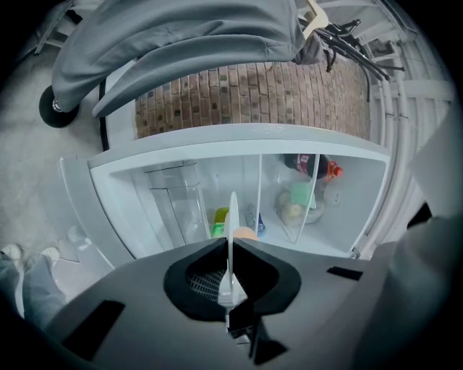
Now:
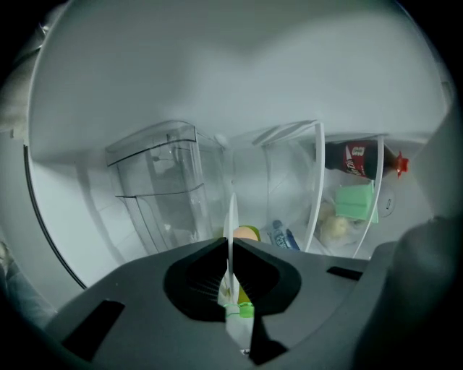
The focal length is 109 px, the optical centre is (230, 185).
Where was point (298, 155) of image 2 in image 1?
[266, 157]
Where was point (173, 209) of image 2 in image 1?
[185, 193]
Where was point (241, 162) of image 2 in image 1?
[223, 161]
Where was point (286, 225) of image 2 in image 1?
[258, 208]
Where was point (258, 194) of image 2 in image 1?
[236, 185]
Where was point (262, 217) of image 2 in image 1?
[239, 201]
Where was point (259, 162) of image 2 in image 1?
[236, 161]
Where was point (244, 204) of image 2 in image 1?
[226, 191]
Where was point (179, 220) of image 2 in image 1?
[188, 199]
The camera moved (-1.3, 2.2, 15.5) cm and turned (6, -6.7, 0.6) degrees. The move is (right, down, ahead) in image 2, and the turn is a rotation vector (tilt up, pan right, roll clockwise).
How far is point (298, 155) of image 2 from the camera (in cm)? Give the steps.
Same point in image 1: (266, 157)
Lens distortion: too large to triangulate
Depth by eye ≈ 38.4 cm
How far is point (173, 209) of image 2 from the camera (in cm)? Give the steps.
Same point in image 1: (185, 193)
Lens distortion: small
Corrected for the turn = (185, 193) rotated by (-6, 6.7, -0.6) degrees = (199, 204)
Disparity in x = 199 - 173 = 26 px
Pixels from centre = 199 - 230 = -31 px
Depth = (focal length × move right - pixels from centre × move ahead) / disparity = (109 × (-1.3) - (-31) × 15.5) / 26 = (-141.7 - (-480.5)) / 26 = 338.8 / 26 = 13.0 cm
